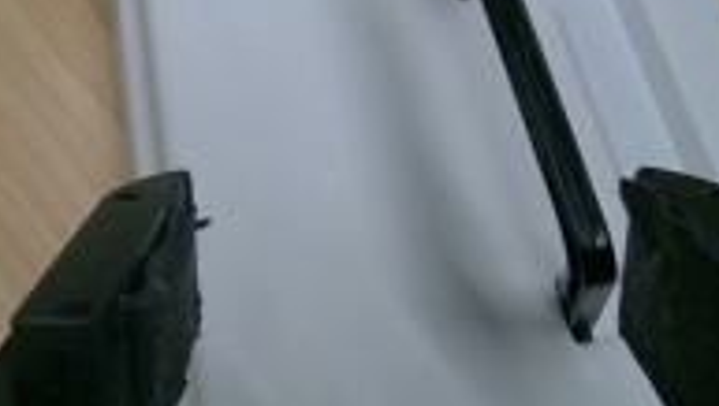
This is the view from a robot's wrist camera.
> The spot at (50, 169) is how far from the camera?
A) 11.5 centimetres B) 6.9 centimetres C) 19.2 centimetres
C
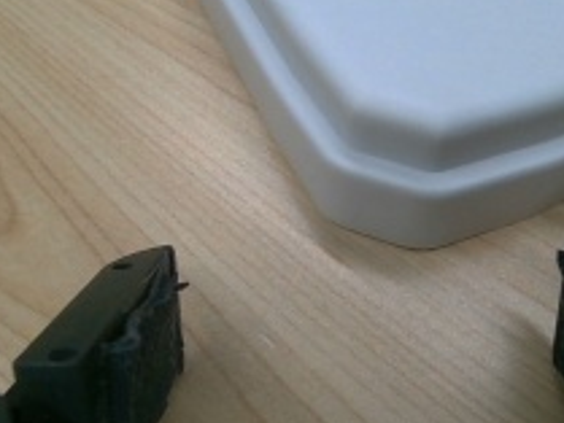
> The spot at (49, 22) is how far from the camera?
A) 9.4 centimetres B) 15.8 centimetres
B
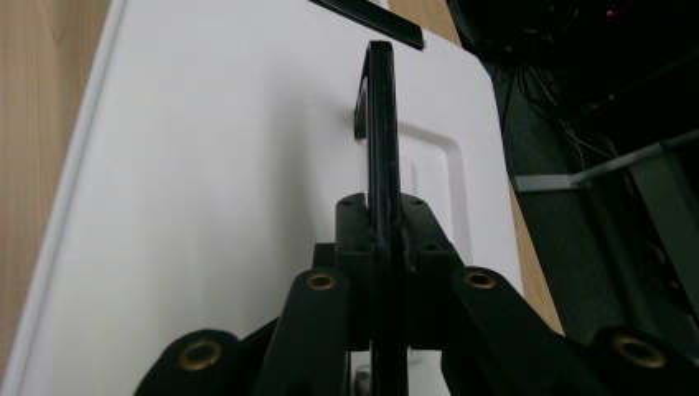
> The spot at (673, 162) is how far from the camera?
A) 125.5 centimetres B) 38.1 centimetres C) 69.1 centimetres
A
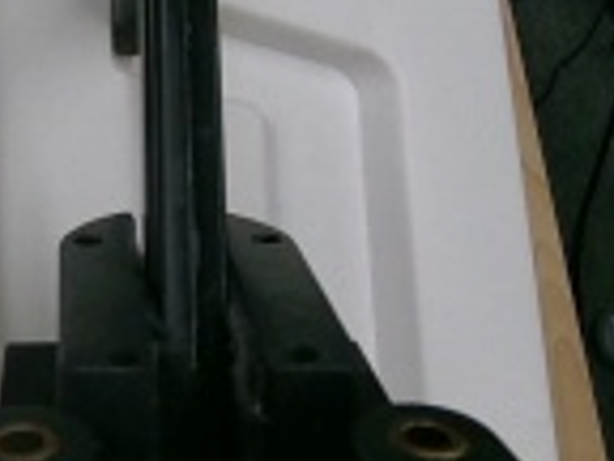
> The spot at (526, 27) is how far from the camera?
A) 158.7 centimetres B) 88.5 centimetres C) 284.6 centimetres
A
